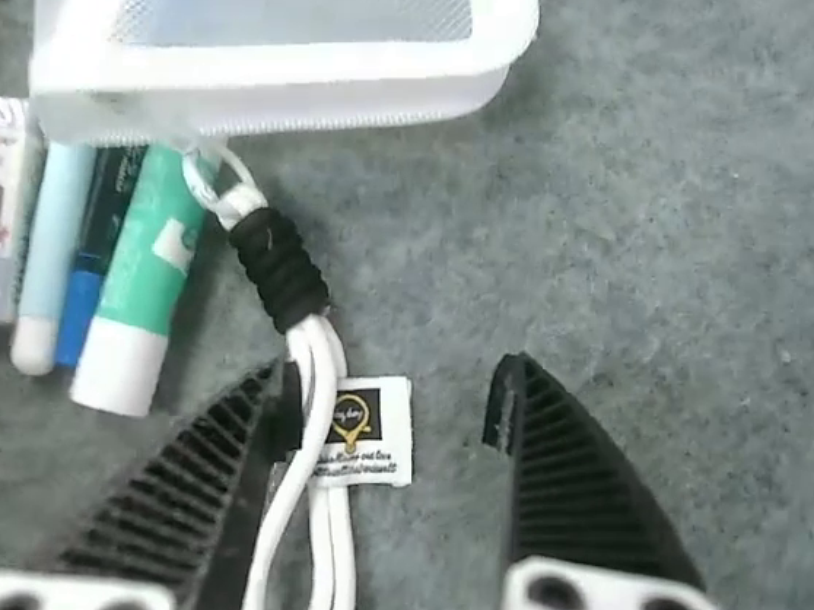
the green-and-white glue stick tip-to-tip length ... 0.065 m
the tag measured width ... 0.021 m
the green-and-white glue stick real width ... 0.018 m
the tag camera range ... 0.175 m
